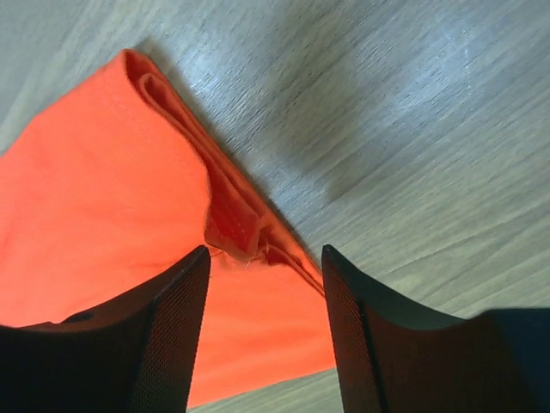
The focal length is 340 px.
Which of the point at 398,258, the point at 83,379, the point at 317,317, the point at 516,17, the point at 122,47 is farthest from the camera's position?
the point at 317,317

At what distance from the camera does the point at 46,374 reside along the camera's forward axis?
51 mm

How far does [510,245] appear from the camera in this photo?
17.0 cm

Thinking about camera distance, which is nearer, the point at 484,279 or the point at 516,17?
the point at 516,17

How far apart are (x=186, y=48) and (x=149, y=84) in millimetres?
21

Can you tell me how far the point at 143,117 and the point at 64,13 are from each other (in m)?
0.049

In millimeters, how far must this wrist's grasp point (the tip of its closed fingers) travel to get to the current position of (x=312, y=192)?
40

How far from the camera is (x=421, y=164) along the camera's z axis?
152 mm

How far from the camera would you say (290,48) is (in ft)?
0.433

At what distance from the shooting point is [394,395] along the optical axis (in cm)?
6.4

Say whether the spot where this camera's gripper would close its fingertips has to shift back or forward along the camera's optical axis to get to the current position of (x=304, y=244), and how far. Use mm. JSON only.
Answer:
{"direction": "forward", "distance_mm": 35}

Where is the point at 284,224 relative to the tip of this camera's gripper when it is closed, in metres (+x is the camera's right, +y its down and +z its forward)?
(0.010, -0.011, 0.028)

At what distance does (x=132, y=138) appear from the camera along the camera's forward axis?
0.156 meters

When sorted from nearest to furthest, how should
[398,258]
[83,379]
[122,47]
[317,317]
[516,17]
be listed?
[83,379], [516,17], [122,47], [398,258], [317,317]

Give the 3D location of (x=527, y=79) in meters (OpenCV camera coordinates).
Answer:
(0.096, -0.050, 0.129)

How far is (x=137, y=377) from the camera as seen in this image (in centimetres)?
7.4

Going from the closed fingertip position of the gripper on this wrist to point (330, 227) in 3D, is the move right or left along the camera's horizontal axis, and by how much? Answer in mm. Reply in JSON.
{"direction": "right", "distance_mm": 34}

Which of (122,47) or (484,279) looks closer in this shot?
(122,47)

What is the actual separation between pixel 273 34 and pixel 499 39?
0.084 m

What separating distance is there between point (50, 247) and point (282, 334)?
155mm

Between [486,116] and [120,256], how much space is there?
201 mm

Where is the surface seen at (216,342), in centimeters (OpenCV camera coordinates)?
(-4.3, 9.3, 23.5)

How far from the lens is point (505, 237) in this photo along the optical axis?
0.550ft

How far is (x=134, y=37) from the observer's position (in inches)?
5.34

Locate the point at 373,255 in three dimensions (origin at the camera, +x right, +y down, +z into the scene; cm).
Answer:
(5.2, 2.5, 18.2)

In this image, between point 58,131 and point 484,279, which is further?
point 484,279
